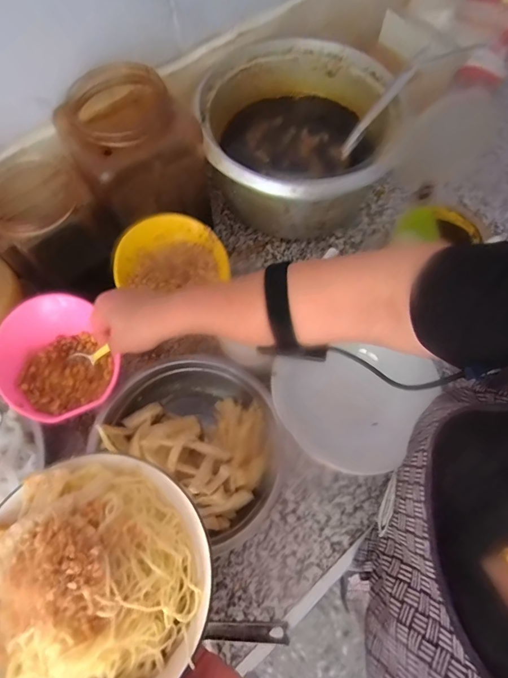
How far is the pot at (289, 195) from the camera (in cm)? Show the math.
Opposite edges: (293, 38), (293, 239)
Physical size ~ 29.7 cm
Size in pixels = 239 - 38 = 201 px
Focal length ~ 400 px
Distance = focal length * physical size / size in pixels = 400 * 29.7 / 201 = 59.1 cm
